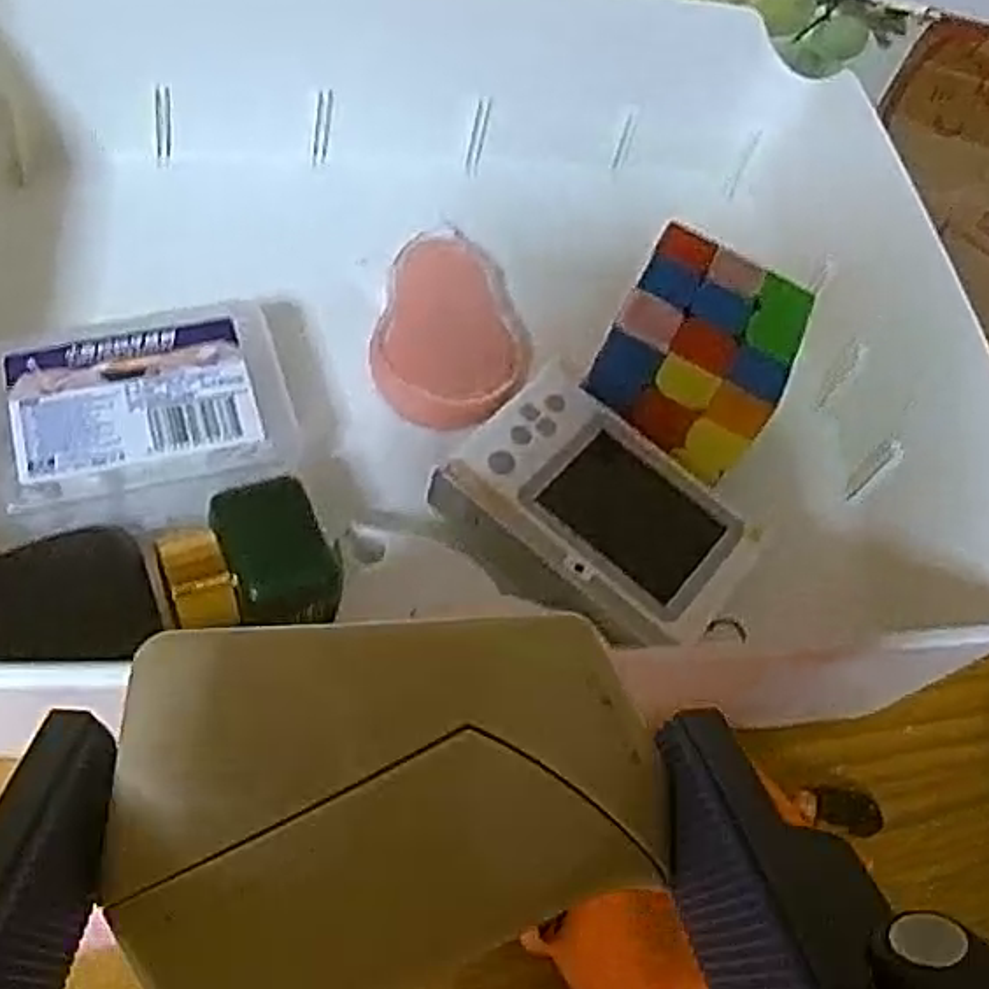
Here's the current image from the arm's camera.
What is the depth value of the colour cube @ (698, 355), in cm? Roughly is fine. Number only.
30
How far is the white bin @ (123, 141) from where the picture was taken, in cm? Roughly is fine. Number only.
38
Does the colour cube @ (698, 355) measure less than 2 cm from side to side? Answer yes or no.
No.
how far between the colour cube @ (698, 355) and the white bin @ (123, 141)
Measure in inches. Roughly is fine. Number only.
9
